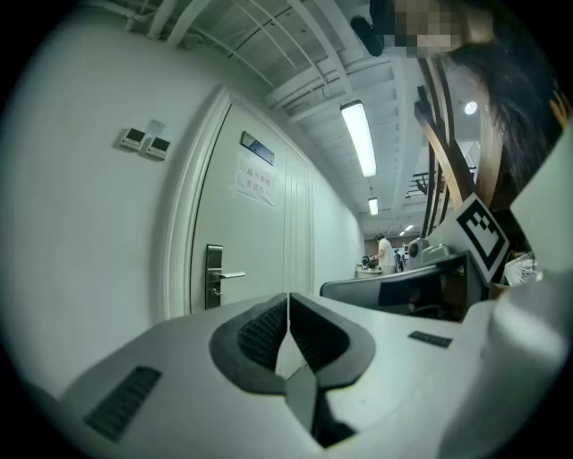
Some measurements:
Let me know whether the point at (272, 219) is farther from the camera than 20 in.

yes

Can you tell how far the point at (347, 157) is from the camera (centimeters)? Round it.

181 cm

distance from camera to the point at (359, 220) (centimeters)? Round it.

366 cm

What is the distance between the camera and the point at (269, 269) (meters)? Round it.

0.79 m

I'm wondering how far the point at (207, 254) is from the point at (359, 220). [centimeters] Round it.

401 cm

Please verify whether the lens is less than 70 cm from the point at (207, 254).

yes

